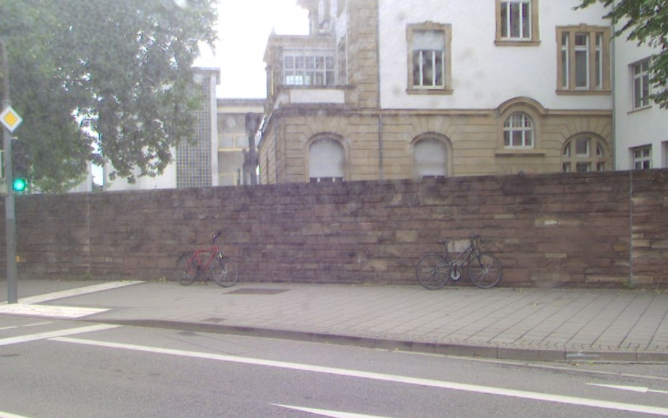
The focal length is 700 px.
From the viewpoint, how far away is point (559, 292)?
45.5 feet

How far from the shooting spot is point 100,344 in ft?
30.7

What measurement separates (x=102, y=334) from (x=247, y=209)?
268 inches

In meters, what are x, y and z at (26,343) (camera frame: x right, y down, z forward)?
(-4.22, 1.77, 9.30)

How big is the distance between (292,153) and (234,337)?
20.6m

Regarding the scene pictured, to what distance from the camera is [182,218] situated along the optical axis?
17.3m

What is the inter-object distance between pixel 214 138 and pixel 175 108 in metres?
27.0

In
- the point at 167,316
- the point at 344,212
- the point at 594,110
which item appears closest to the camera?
the point at 167,316

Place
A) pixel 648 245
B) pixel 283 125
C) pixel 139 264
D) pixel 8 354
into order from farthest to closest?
pixel 283 125
pixel 139 264
pixel 648 245
pixel 8 354

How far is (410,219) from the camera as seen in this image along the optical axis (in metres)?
15.3

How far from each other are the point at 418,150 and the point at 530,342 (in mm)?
23051

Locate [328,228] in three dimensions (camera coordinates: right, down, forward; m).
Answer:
(-0.15, 0.44, 15.97)

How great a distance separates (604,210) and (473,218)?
2.51 meters

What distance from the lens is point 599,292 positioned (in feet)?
45.5

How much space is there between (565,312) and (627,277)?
325cm

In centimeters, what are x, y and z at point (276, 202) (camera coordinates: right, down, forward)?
(-135, -15, 1640)

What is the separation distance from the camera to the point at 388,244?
15.5 meters

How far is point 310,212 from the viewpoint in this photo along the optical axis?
52.9 ft

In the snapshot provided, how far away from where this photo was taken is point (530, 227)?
14523 mm

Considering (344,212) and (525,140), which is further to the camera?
(525,140)

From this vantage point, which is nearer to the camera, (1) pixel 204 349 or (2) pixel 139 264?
(1) pixel 204 349

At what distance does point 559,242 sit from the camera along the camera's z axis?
14372 mm

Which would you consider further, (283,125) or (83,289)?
(283,125)
